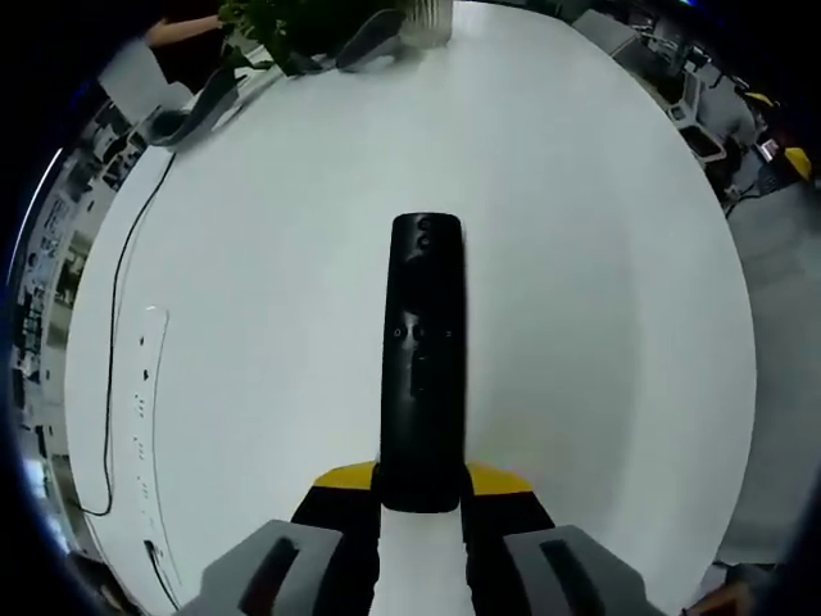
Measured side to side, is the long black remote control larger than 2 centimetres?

yes

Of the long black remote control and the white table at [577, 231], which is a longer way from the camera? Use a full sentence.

Comparing the long black remote control with the white table, the object at greater depth is the white table.

